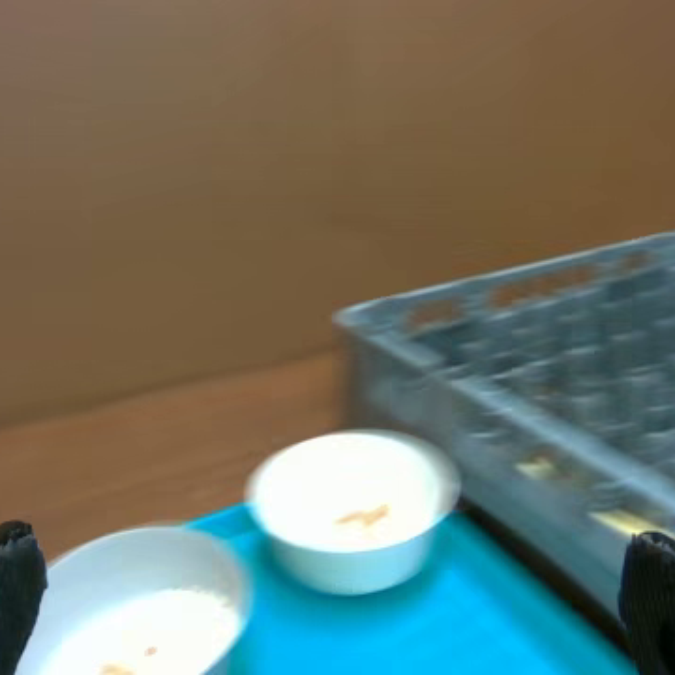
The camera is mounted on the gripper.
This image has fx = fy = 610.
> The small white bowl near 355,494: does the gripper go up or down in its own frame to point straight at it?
Down.
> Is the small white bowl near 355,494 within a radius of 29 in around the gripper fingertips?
Yes.
